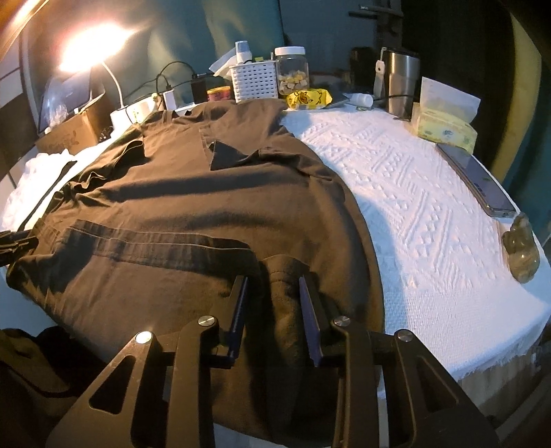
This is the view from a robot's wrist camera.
Need depth of the spot at pixel (247, 93) from the camera. ~0.392 meters
Depth reading at the spot at pixel (343, 241)? ~0.139 meters
Please report the distance between the lens and the spot at pixel (191, 248). ~0.146 meters
Is it the spot at pixel (187, 135) or the spot at pixel (316, 231) that's farther from the camera? the spot at pixel (187, 135)
